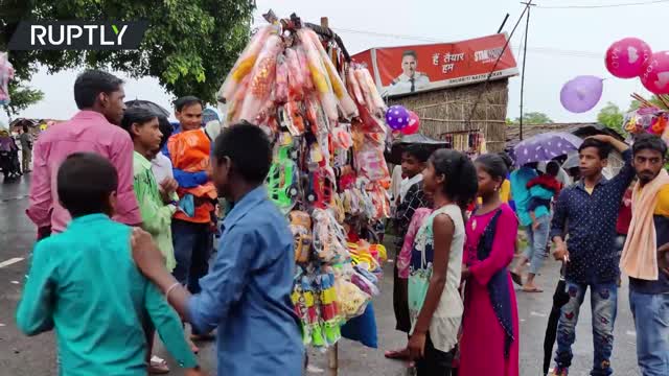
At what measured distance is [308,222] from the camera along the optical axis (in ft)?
11.0

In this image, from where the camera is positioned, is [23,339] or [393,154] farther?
[393,154]

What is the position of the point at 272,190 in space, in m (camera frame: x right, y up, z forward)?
(-0.34, -0.01, 3.38)

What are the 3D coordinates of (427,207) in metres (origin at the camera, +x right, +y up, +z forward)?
(0.66, -0.14, 4.41)

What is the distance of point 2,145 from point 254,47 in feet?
64.1

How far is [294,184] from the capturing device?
11.1 ft

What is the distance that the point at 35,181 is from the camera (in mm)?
3277

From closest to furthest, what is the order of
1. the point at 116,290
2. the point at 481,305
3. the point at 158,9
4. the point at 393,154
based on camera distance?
the point at 116,290 < the point at 481,305 < the point at 393,154 < the point at 158,9

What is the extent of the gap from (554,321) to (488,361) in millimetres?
1159

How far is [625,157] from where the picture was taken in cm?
392

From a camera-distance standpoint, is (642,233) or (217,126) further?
(217,126)

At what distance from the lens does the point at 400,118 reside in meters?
8.81

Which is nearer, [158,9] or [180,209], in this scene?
[180,209]

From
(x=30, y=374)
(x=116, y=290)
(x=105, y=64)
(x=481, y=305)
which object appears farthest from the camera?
(x=105, y=64)

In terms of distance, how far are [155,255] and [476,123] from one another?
38.4 ft

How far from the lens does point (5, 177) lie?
20.2 meters

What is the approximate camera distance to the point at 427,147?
4.68 m

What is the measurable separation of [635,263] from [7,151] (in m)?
20.5

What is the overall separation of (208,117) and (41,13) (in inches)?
289

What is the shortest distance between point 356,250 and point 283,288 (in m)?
1.74

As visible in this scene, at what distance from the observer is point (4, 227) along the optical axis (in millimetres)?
10172

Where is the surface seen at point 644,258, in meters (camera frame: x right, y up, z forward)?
(1.87, -0.43, 3.70)

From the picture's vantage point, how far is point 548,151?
279 inches
